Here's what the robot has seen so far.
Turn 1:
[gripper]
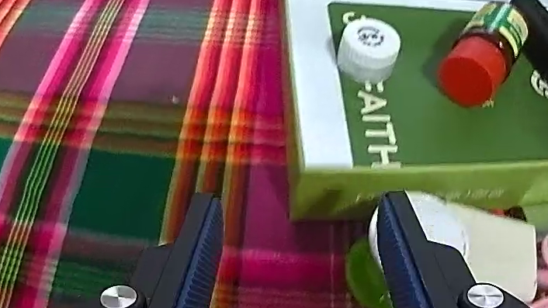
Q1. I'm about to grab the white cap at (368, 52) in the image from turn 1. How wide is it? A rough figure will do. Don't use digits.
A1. Three centimetres.

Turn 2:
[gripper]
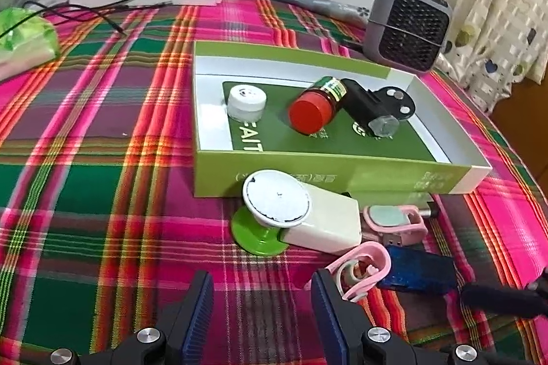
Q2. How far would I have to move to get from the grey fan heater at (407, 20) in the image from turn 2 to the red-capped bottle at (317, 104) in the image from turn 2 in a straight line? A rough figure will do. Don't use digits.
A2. Twenty-five centimetres.

